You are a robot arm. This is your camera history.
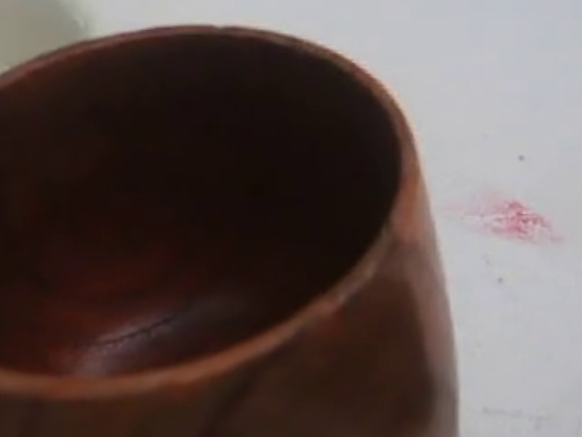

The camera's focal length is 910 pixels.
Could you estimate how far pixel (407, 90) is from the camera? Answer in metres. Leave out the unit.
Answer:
0.249
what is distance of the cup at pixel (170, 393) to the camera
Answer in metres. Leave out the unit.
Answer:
0.085
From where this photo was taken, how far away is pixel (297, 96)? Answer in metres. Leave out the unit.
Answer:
0.129
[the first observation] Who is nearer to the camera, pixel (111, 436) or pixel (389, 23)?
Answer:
pixel (111, 436)
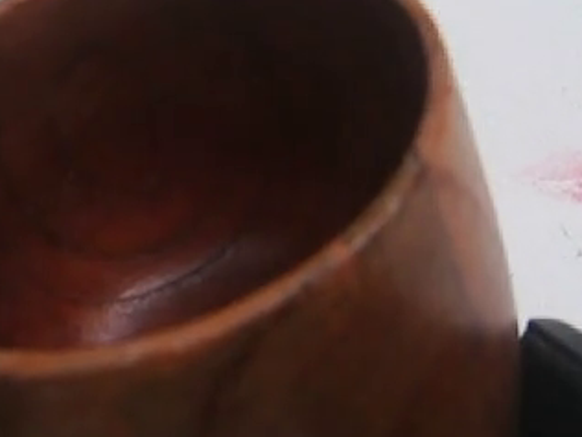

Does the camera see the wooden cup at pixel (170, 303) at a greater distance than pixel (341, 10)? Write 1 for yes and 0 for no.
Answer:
1
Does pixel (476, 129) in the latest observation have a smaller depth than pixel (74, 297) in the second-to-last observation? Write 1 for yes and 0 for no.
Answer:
0
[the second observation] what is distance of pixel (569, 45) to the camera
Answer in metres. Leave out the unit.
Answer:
0.219
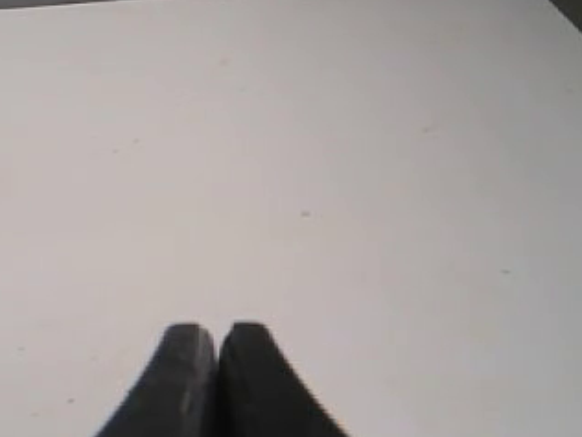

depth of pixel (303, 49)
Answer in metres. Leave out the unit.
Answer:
0.599
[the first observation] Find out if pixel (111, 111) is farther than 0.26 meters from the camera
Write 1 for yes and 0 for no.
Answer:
0
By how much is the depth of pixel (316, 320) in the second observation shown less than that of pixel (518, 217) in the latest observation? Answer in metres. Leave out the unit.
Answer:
0.380
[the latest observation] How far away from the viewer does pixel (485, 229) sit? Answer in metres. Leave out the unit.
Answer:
0.443
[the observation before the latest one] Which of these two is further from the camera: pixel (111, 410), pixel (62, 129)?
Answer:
pixel (62, 129)
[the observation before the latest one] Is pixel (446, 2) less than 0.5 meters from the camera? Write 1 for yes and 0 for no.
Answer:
1
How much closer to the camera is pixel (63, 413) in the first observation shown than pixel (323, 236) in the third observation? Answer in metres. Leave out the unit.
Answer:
0.351
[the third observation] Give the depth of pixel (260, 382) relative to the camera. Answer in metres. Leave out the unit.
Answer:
0.100
